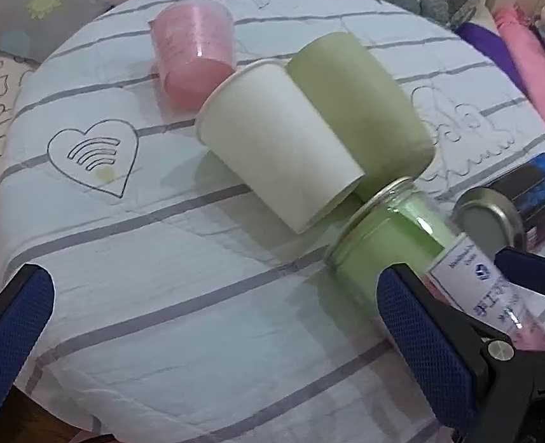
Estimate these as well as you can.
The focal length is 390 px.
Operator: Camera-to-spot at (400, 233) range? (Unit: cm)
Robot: 18.5 centimetres
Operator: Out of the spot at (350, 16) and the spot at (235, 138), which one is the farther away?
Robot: the spot at (350, 16)
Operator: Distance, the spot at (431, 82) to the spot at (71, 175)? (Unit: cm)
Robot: 35.2 centimetres
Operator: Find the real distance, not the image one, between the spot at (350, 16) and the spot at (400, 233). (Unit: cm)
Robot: 34.6 centimetres
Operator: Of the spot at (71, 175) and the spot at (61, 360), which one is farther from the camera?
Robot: the spot at (71, 175)
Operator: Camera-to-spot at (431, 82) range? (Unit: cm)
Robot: 37.2 centimetres
